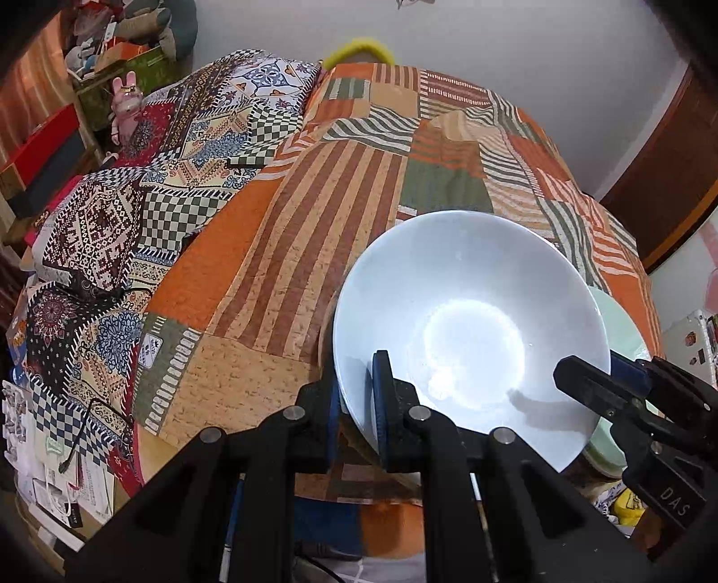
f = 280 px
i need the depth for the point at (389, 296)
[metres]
Roughly 0.141 m
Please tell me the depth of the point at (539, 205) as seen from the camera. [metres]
Roughly 0.307 m
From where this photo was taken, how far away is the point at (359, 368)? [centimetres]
Roughly 11.5 cm
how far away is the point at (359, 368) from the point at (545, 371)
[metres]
Roughly 0.112 m
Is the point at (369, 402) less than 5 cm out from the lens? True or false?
False
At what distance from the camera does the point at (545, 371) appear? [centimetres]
Roughly 13.1 cm
